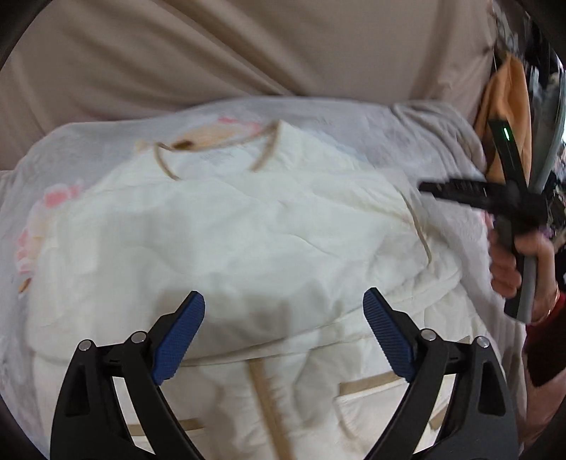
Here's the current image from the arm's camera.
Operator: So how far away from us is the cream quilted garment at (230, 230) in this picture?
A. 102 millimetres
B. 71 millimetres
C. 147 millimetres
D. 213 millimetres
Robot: D
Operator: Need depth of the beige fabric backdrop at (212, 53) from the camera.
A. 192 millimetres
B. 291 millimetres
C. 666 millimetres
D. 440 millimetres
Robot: B
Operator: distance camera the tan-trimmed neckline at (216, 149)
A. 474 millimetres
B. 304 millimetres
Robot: B
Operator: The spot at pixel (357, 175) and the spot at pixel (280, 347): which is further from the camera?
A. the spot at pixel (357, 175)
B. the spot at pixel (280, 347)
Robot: A
